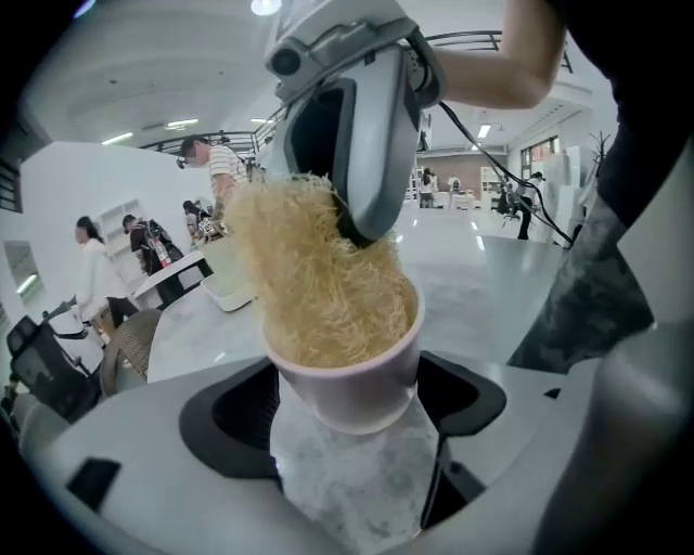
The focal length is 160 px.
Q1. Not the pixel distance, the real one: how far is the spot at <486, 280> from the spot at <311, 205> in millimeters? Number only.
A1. 277

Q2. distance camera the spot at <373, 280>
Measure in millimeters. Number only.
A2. 74

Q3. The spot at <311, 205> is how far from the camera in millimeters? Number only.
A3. 61

